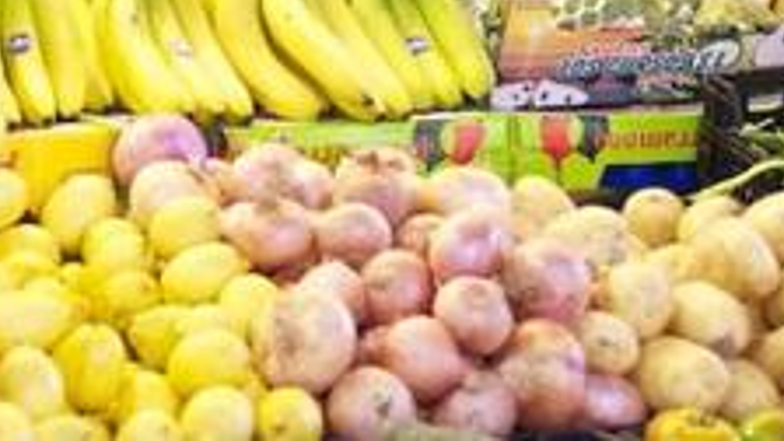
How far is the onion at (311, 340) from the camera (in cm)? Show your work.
Edges: (309, 286), (309, 392)
Actual span ≈ 12.7 cm
Apparent span = 392 − 286 = 106 px
Focal length ≈ 2790 px
Depth = focal length × actual span / apparent span = 2790 × 12.7 / 106 = 334.3 cm
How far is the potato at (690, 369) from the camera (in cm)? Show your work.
Edges: (636, 373), (732, 373)
Actual span ≈ 12.0 cm
Apparent span = 732 − 636 = 96 px
Depth = focal length × actual span / apparent span = 2790 × 12.0 / 96 = 348.8 cm
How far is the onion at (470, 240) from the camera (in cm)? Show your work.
Edges: (427, 242), (515, 242)
Actual span ≈ 11.0 cm
Apparent span = 515 − 427 = 88 px
Depth = focal length × actual span / apparent span = 2790 × 11.0 / 88 = 348.8 cm
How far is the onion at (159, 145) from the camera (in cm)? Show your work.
Edges: (111, 164), (204, 135)
Actual span ≈ 13.8 cm
Apparent span = √((204 − 111)² + (164 − 135)²) = 97 px
Depth = focal length × actual span / apparent span = 2790 × 13.8 / 97 = 396.9 cm
